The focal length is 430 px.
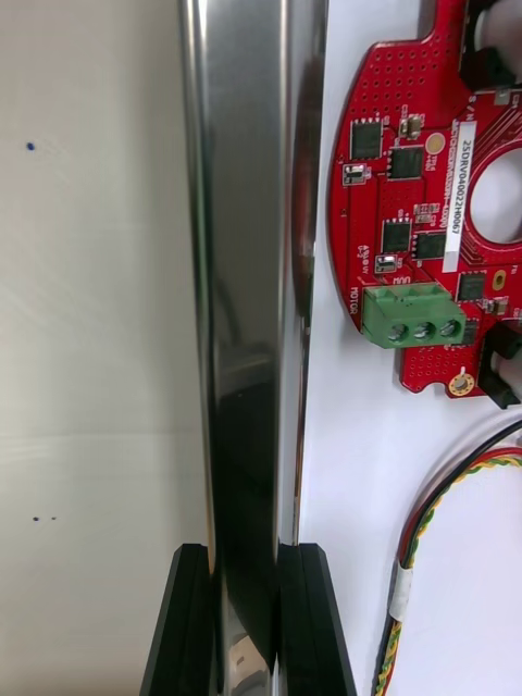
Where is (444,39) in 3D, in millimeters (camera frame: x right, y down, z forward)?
(45, -72, 99)

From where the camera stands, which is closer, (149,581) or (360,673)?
(149,581)

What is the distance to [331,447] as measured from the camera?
0.146 meters

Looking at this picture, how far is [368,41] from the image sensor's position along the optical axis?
0.100m

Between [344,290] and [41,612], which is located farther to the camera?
[41,612]

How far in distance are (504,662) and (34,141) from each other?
0.281 metres

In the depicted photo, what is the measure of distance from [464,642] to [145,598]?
146 mm

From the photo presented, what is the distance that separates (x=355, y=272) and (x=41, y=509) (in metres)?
0.130

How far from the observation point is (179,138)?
0.343ft

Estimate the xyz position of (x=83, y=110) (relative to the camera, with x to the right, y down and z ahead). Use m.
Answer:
(-0.040, -0.056, 0.101)

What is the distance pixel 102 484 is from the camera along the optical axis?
0.145 meters

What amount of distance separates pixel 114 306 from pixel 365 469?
0.329ft

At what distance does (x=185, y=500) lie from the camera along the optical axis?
0.491 feet

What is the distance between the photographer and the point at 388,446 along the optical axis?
147 mm

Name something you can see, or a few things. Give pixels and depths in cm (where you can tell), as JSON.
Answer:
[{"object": "circuit board", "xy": [419, 219], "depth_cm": 11.4}, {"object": "green plastic terminal block", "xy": [410, 314], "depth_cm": 11.2}, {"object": "tray", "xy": [245, 271]}, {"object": "cable", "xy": [410, 544]}, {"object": "table", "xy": [97, 326], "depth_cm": 12.3}]

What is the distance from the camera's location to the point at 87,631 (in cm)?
17.4

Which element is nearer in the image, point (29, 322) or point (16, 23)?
point (16, 23)

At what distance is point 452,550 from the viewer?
0.169 m
